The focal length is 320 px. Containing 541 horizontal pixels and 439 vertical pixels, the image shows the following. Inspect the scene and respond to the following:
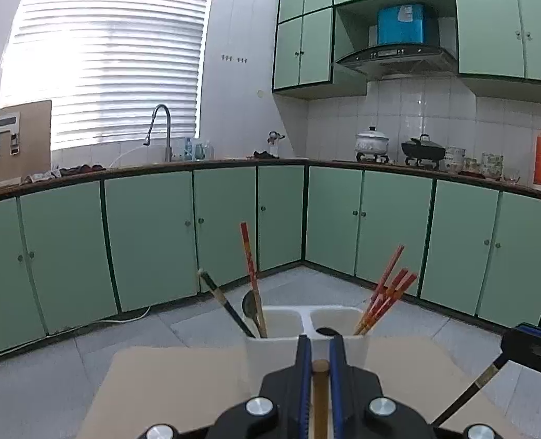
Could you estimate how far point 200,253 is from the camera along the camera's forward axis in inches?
68.95

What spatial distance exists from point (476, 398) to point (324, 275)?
1.87 metres

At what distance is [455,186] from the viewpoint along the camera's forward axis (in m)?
1.43

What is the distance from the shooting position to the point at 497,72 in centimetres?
123.4

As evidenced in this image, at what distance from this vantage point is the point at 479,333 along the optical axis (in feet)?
4.33

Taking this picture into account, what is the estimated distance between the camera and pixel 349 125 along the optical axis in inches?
100.71

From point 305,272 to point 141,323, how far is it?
47.08 inches

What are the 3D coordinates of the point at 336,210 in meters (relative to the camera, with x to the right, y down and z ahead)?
(0.429, -0.065, 2.069)

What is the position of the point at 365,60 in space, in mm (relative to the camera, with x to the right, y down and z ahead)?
(567, -1058, 1840)

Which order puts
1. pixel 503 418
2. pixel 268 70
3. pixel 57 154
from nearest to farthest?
pixel 503 418
pixel 57 154
pixel 268 70

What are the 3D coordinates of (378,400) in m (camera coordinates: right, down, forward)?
(0.028, 0.048, 0.072)

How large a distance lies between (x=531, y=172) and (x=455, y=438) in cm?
212.7

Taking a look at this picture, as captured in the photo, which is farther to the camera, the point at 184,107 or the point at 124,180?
the point at 184,107

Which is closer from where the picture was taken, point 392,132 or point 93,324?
point 93,324

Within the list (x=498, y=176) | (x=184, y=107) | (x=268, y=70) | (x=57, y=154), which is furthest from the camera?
(x=268, y=70)

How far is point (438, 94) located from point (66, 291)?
2.55 meters

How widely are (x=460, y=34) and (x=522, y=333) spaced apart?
1879 mm

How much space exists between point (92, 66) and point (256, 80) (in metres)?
1.32

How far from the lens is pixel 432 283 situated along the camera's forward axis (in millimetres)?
1584

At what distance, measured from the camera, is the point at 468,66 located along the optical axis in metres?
1.35

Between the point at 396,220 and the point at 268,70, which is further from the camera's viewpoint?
the point at 268,70

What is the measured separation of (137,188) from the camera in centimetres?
147.9

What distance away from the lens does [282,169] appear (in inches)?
82.37
